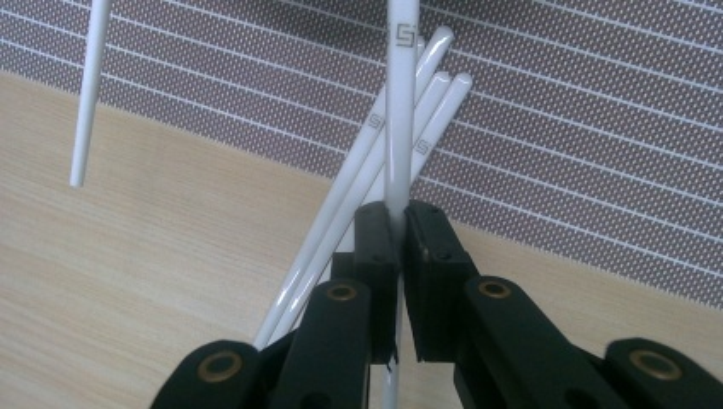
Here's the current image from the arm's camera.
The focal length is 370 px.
Report the depth value at the striped mat located at (597, 128).
Answer:
14.3 centimetres
what depth is the spot at pixel (113, 84) at
Answer:
16.7 centimetres
Give the 3D distance separating the striped mat located at (597, 128) and the spot at pixel (113, 84).
Answer:
20.7 centimetres
